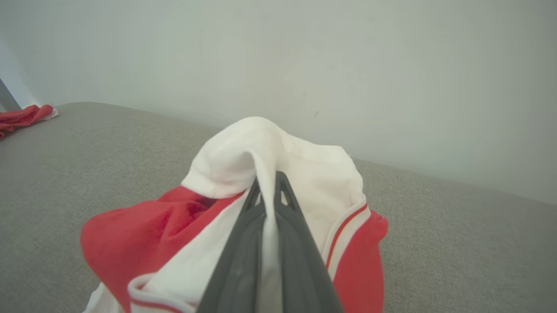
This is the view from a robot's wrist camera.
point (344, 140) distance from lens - 460 millimetres
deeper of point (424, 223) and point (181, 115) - point (181, 115)
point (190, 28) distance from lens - 432 millimetres
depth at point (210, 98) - 515 millimetres
